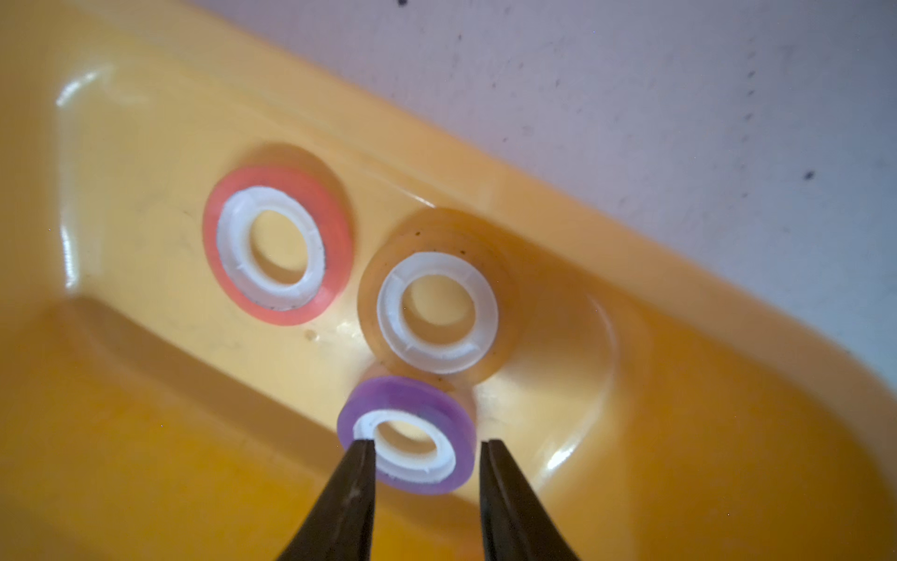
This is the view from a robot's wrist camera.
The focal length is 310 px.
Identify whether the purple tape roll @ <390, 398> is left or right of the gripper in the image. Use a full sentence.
Compared with the jaws, the purple tape roll @ <390, 398> is off to the left.

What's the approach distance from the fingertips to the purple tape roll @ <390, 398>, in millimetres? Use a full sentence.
In the pointing direction, the distance still to close between the jaws and the purple tape roll @ <390, 398> is 17 millimetres.

